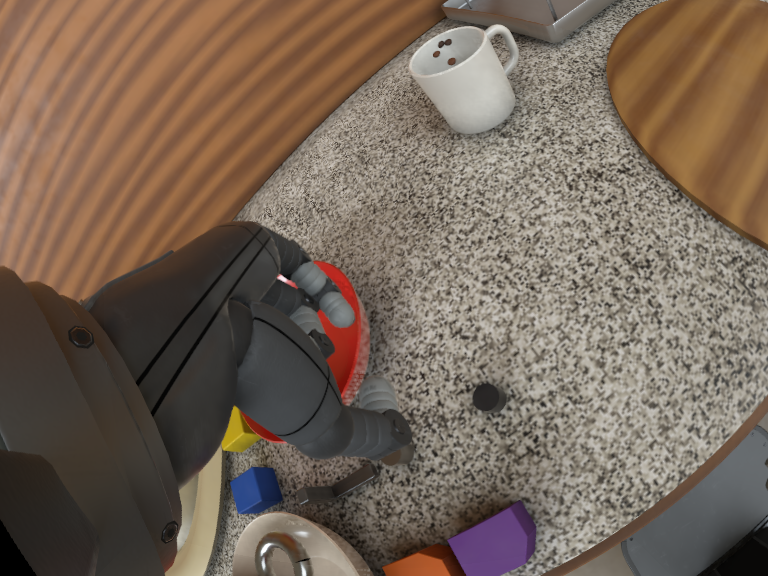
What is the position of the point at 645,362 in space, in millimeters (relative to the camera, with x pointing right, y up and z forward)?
(176, -50, 192)

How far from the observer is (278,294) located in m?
0.135

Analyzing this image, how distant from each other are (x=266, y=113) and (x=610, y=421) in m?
0.613

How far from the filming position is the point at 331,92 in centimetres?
54.6

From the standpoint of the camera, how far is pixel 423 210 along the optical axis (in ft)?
1.180

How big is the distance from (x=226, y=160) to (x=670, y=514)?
1.166 meters

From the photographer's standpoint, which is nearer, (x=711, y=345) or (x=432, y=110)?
(x=711, y=345)

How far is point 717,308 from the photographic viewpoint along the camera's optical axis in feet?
0.556

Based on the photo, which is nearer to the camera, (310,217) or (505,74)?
(505,74)

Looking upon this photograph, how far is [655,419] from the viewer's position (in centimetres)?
17.4

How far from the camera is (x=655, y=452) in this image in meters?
0.166

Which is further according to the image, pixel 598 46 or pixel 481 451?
pixel 598 46

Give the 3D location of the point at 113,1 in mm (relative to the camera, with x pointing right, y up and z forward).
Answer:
(-386, 409, 284)

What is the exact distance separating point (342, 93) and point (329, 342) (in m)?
0.553

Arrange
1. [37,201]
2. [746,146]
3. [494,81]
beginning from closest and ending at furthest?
[746,146] → [494,81] → [37,201]

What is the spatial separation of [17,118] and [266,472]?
65.7cm

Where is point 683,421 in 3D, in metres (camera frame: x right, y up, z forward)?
(0.193, -0.086, 0.161)

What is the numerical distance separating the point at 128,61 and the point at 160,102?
0.298 feet

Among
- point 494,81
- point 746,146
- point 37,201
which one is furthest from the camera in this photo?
point 37,201

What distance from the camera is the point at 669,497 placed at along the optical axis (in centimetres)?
17.0

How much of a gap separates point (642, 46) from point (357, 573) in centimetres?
54.9

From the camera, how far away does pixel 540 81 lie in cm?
33.3

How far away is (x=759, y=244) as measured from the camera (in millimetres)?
155
